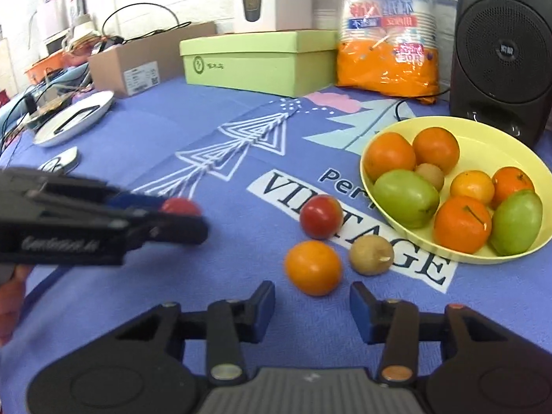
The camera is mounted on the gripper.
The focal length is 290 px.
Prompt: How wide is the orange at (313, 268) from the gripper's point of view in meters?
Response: 0.031

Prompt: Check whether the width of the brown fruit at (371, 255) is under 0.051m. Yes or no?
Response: Yes.

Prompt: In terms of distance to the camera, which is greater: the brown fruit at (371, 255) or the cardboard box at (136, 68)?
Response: cardboard box

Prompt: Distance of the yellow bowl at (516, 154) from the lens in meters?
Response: 0.240

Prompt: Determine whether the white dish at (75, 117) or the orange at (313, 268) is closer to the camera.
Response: orange

